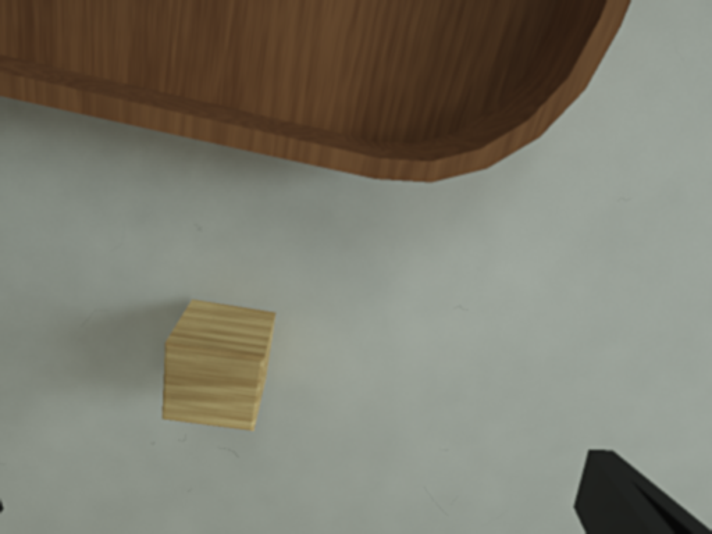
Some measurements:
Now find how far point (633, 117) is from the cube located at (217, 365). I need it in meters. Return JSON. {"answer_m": 0.133}
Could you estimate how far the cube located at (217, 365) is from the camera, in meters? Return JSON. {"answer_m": 0.125}
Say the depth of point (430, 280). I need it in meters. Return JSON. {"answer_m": 0.146}
